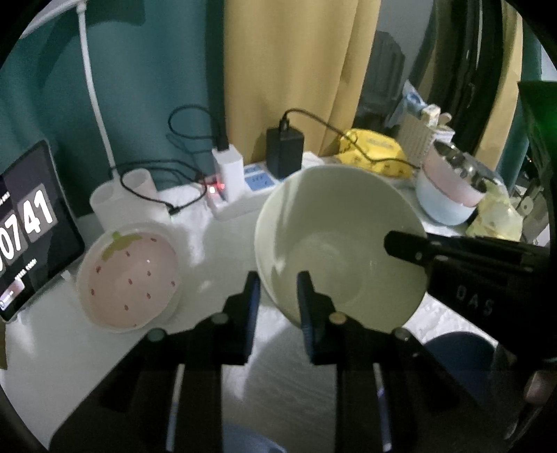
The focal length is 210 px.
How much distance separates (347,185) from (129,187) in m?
0.24

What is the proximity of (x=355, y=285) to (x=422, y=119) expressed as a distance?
355 millimetres

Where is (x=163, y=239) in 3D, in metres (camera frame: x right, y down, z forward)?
(-0.114, 0.015, 0.195)

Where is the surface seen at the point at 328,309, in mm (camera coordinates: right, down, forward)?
(23, 37, 86)

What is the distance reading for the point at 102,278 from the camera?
166mm

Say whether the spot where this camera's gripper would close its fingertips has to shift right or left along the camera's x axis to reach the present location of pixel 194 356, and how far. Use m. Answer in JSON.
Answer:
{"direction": "left", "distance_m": 0.026}

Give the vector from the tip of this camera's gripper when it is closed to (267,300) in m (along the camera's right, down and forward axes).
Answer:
(-0.009, 0.041, 0.075)

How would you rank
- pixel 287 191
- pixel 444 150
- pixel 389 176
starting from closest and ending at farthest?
pixel 287 191, pixel 444 150, pixel 389 176

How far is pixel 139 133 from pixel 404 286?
0.33 metres

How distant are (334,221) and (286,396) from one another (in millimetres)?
162

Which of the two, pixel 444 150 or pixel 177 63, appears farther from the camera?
pixel 444 150

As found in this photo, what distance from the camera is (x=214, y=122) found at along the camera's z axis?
285 mm

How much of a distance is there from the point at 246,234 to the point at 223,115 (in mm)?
182

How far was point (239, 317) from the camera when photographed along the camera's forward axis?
8.3cm

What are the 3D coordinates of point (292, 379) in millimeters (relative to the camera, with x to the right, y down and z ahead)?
(14, 136, 152)

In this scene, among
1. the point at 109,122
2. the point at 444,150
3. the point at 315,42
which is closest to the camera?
the point at 109,122

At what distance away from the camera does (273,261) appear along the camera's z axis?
15.0 centimetres

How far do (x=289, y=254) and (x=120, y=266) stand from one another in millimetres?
188

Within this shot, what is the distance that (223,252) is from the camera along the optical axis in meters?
0.24

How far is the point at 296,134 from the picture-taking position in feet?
0.84

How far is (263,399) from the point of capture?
13.8cm

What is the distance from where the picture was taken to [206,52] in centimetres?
20.3

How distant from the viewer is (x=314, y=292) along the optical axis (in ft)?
0.33

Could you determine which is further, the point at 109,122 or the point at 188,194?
the point at 188,194

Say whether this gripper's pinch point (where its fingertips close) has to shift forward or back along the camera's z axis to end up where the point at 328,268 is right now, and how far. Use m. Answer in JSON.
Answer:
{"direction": "forward", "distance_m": 0.049}

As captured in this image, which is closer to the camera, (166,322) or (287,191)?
(287,191)

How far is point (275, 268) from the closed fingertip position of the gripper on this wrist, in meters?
0.03
